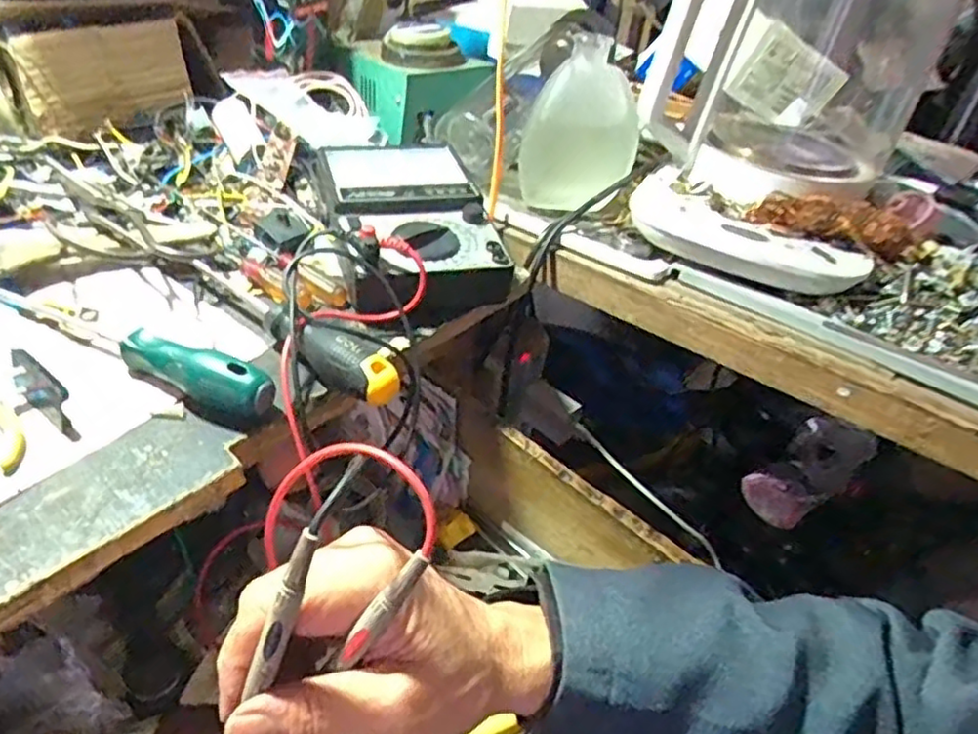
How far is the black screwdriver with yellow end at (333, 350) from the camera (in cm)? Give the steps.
Opposite edges: (264, 324), (401, 374)
Physical span: about 8.4 cm
Span in the image = sqrt((401 - 264)^2 + (374 - 324)^2) = 146 px
Focal length: about 680 px
Depth = focal length * physical span / span in the image = 680 * 8.4 / 146 = 39.1 cm
